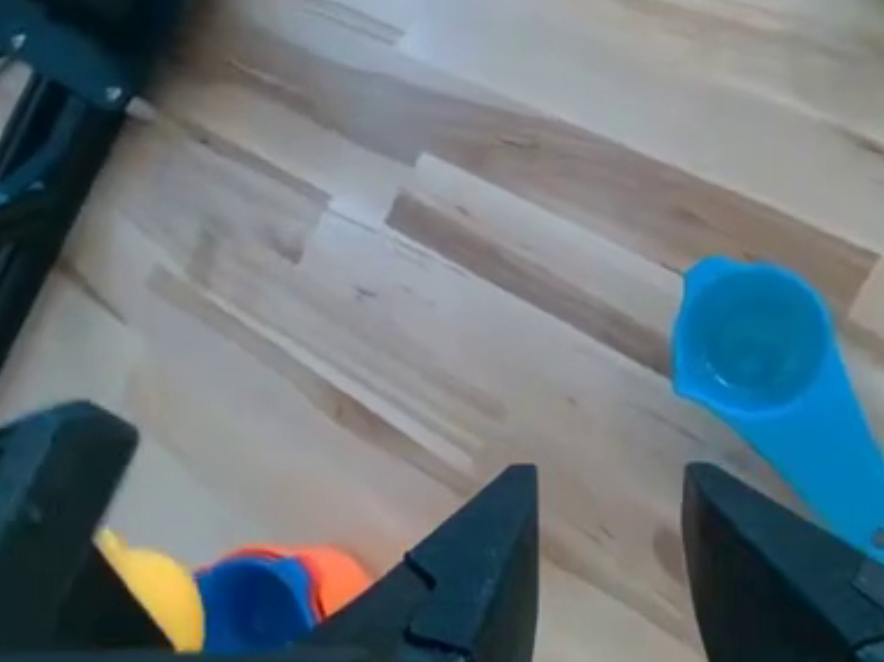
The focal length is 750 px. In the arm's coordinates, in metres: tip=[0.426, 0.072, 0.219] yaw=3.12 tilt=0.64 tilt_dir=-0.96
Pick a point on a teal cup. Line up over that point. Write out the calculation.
Teal cup: pixel (755, 350)
Going straight down, the gripper lands at: (795, 482)
Gap right in the image ~ -0.013 m
Gap up in the image ~ 0.055 m
Image right, in the arm's axes = (cos(yaw), sin(yaw)) = (cos(3.12), sin(3.12)) = (-1.000, 0.022)
Image up, in the arm's axes = (-sin(yaw), cos(yaw)) = (-0.022, -1.000)
Move = gap right * image right + gap up * image up = -0.013 * (-1.000, 0.022) + 0.055 * (-0.022, -1.000) = (0.012, -0.055) m
New position = tip + move = (0.426, 0.072) + (0.012, -0.055) = (0.438, 0.017) m
Distance to move = sqrt(0.012**2 + (-0.055)**2) = 0.056 m
Already lined up (within 0.02 m)? 0.056 >= 0.02, so no
